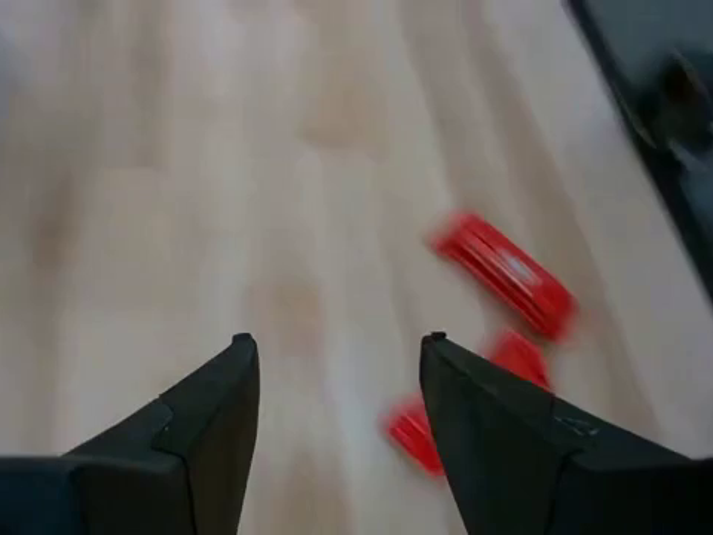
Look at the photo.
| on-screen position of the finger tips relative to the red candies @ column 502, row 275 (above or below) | below |
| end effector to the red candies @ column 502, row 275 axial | 15 centimetres |
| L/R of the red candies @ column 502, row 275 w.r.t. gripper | right |
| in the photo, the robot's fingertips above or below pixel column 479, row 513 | above |
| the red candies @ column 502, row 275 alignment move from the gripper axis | right 10 centimetres; down 4 centimetres |
